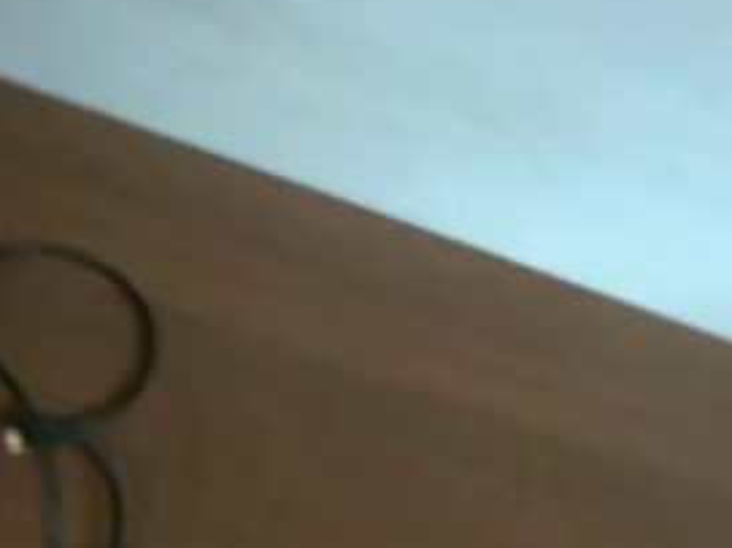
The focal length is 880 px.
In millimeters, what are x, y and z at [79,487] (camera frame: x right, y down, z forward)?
(-159, 118, 470)

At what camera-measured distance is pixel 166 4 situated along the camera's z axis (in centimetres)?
57.1

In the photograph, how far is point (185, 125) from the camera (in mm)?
643

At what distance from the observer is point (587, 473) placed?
61.3 cm

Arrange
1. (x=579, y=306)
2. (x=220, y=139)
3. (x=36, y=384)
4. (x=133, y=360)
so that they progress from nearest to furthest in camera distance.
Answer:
(x=36, y=384), (x=133, y=360), (x=220, y=139), (x=579, y=306)

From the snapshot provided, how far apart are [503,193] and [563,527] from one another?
242mm

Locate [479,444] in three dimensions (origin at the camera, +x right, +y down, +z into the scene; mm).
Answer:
(75, 115, 593)

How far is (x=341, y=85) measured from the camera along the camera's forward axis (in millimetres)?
604

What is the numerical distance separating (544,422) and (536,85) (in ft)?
0.760

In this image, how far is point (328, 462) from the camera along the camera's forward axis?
54.0cm

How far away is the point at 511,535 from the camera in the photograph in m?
0.559

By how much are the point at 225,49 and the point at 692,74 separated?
0.301m

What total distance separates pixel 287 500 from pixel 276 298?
14.8 centimetres

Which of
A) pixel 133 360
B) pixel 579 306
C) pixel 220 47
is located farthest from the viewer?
pixel 579 306

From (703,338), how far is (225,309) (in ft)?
1.338

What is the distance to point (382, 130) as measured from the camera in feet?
2.065

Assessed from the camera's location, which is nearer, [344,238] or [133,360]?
[133,360]

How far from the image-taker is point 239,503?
501 millimetres

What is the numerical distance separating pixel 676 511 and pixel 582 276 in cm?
19.4

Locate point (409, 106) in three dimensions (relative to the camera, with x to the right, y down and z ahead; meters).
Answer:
(0.028, -0.114, 0.612)

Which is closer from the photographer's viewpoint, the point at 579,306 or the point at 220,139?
the point at 220,139

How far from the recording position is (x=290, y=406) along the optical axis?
0.554 m

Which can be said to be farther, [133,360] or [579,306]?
[579,306]
